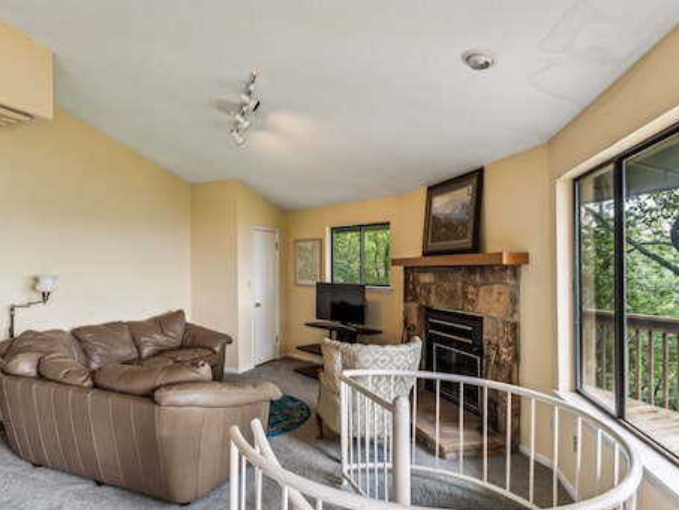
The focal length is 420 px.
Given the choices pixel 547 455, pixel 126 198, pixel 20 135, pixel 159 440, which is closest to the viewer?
pixel 159 440

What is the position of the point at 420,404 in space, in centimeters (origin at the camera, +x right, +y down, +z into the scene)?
(74, 138, 385)

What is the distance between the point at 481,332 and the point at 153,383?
2564 mm

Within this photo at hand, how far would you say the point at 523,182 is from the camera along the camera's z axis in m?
3.22

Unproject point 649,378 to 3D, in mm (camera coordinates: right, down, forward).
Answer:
(1578, 635, 2182)

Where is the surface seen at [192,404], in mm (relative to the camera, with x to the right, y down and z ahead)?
(-832, 843, 2294)

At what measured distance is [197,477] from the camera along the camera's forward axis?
7.74 ft

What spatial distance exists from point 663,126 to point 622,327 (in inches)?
41.3

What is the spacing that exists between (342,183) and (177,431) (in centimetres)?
336

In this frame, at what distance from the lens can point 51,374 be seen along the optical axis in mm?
2624

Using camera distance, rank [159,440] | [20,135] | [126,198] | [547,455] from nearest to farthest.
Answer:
1. [159,440]
2. [547,455]
3. [20,135]
4. [126,198]

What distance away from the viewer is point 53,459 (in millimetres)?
2683

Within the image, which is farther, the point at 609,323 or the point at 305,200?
the point at 305,200

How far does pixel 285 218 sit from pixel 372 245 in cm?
168

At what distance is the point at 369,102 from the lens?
2.95 meters

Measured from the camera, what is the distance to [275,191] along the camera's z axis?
5.66 meters

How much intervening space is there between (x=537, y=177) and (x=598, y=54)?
1200mm

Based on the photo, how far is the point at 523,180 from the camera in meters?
3.22

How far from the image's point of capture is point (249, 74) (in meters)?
2.89

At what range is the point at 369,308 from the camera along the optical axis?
5455 millimetres

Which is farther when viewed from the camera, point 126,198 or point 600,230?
point 126,198

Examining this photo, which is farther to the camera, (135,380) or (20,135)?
(20,135)

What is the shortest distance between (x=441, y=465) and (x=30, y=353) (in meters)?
3.02
